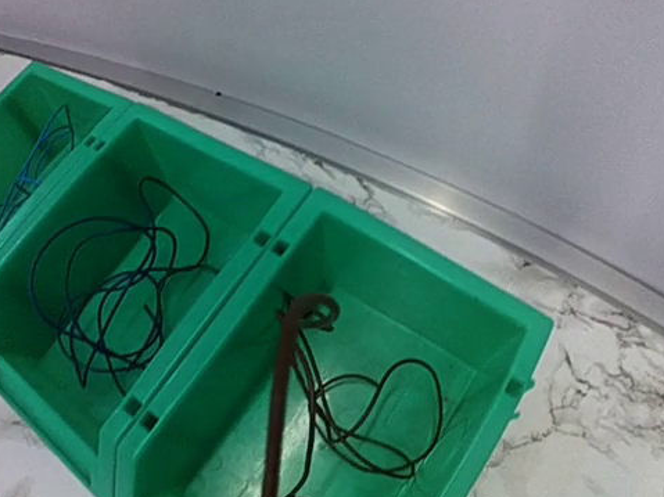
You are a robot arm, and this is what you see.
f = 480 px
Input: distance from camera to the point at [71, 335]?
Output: 25.2 cm
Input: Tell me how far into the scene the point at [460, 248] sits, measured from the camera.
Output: 28.9 cm
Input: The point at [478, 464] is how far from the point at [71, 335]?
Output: 23.1 cm
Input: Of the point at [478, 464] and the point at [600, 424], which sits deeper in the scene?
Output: The point at [600, 424]
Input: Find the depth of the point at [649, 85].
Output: 18.1 cm
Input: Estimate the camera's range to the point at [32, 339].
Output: 24.0 cm
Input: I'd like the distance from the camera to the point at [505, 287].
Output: 27.6 cm
